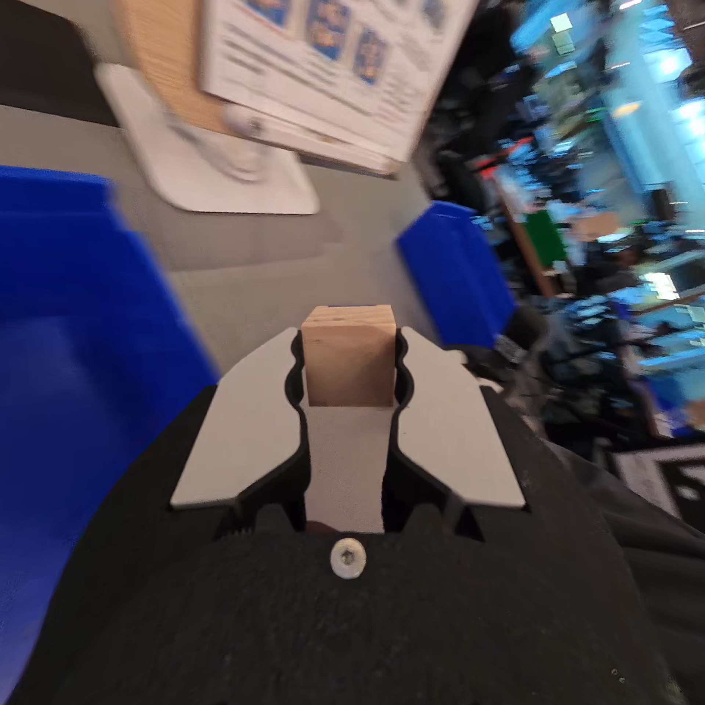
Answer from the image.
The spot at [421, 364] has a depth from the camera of 0.101 meters.
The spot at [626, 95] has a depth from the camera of 4.397 meters.
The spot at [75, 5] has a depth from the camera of 0.301 meters.
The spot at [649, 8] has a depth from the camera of 3.992 meters.
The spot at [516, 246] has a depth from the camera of 1.697 meters.
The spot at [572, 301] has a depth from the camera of 3.779 meters.
